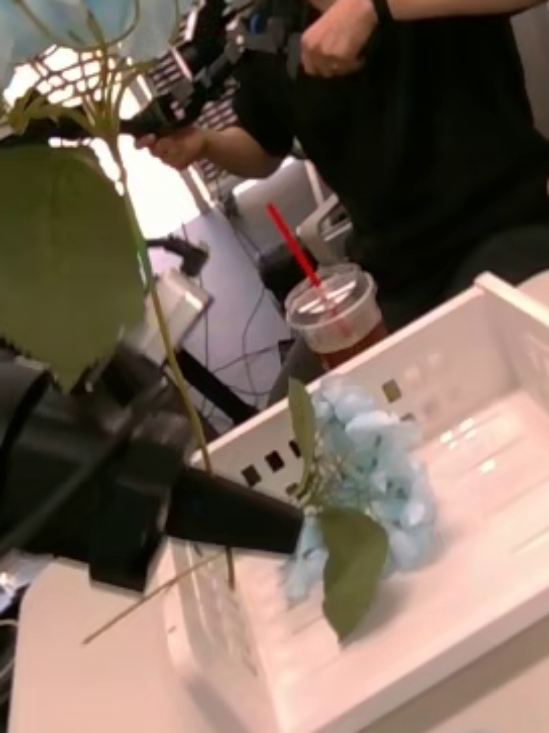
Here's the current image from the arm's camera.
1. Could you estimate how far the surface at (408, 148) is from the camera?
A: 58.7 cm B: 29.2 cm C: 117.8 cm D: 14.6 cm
C
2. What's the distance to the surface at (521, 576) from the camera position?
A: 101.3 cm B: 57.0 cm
B
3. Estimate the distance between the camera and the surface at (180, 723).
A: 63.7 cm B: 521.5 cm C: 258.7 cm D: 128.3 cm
A
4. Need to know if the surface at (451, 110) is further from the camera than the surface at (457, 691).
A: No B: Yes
B
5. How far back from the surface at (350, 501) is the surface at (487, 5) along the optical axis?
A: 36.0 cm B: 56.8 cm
A
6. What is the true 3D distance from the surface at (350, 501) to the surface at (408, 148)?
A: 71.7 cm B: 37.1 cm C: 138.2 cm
A
